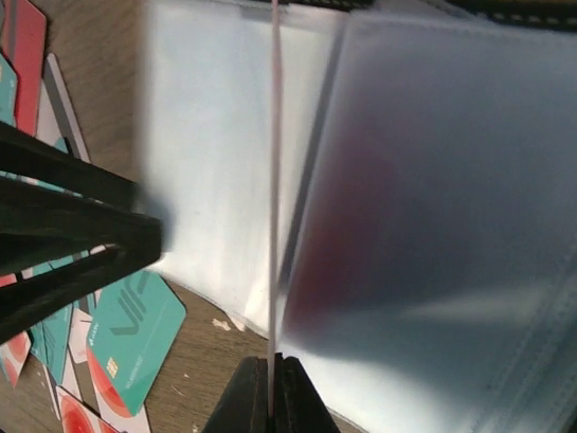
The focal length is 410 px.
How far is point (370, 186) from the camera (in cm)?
9.7
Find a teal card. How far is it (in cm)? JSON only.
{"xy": [140, 316], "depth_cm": 19.5}
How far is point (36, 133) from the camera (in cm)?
23.7
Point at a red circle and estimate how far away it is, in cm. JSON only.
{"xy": [102, 384], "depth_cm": 23.8}
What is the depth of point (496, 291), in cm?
8.4
